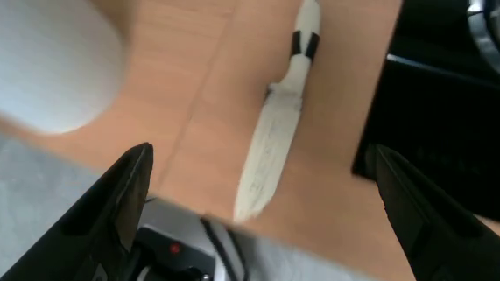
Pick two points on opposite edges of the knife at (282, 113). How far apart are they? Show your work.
Actual size ≈ 4.3 cm
Endpoints: (262, 107), (299, 119)
Size in the image = √((299 - 262)² + (119 - 107)²) = 39 px
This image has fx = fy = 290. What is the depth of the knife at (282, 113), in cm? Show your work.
Depth = focal length · actual size / size in the image = 290 · 4.3 / 39 = 32.0 cm
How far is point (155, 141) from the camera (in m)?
0.33
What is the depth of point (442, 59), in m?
0.31
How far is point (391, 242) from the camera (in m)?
0.28
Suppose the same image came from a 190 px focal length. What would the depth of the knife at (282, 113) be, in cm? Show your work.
Depth = focal length · actual size / size in the image = 190 · 4.3 / 39 = 20.9 cm
